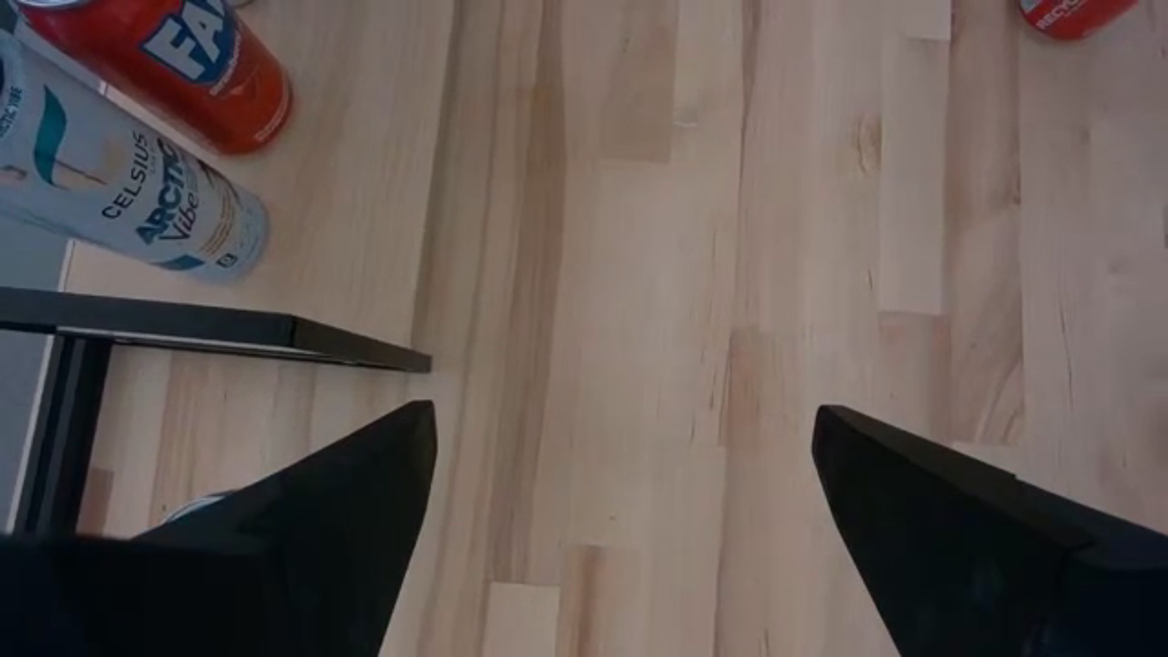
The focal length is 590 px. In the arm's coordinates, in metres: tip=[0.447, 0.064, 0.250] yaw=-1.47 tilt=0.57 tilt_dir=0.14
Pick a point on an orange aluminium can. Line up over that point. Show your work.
Orange aluminium can: pixel (176, 52)
Where the gripper would land: (617, 456)
Error right in the picture ≈ -0.190 m
Error up in the picture ≈ 0.169 m
Picture right, in the arm's axes = (cos(yaw), sin(yaw)) = (cos(-1.47), sin(-1.47)) = (0.101, -0.995)
Picture up, in the arm's axes = (-sin(yaw), cos(yaw)) = (0.995, 0.101)
Move = error right · picture right + error up · picture up = -0.190 · (0.101, -0.995) + 0.169 · (0.995, 0.101) = (0.149, 0.206) m
Target = tip + move = (0.447, 0.064) + (0.149, 0.206) = (0.596, 0.270) m
Length of the move = √(0.149² + 0.206²) = 0.254 m
Lined up already (within 0.02 m)? 0.254 ≥ 0.02, so no
